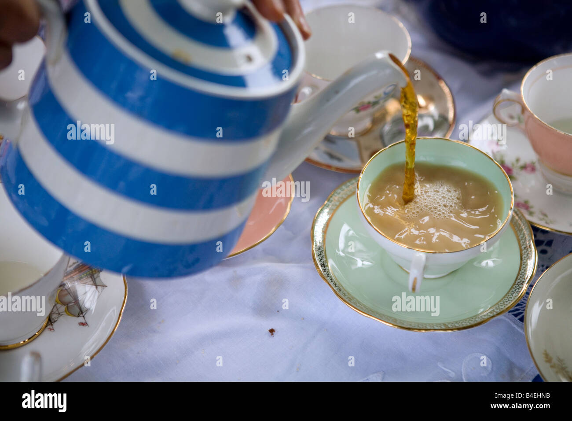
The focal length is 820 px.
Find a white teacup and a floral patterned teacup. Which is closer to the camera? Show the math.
White teacup: at (445, 158), depth ≈ 51.3 cm
Floral patterned teacup: at (346, 52), depth ≈ 63.0 cm
Compare the depths: 51.3 < 63.0
Answer: white teacup
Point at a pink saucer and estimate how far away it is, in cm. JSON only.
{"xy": [263, 220], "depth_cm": 52.6}
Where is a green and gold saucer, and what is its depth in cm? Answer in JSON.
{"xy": [389, 279], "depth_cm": 49.9}
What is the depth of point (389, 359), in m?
0.479
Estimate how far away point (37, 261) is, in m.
0.492
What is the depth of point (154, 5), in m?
0.359
